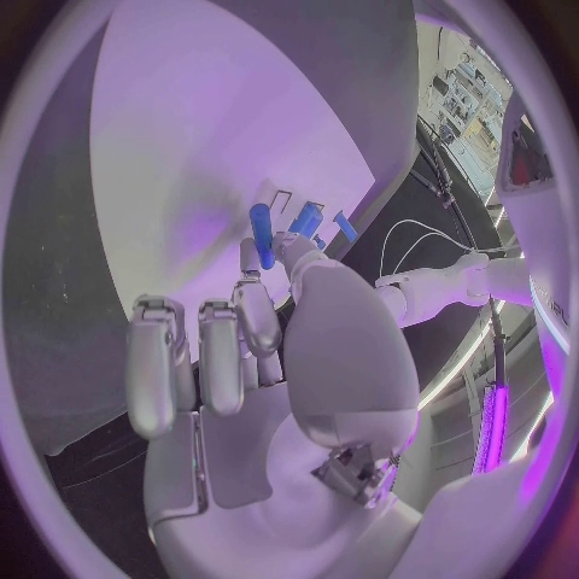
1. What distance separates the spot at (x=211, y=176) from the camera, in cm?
8.3
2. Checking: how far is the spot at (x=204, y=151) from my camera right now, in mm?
69
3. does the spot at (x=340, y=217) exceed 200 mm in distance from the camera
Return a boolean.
true
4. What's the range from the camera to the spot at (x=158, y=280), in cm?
10.3
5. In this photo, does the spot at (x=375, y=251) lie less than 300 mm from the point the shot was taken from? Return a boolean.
false
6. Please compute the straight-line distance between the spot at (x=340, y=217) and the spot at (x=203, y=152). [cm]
22.4
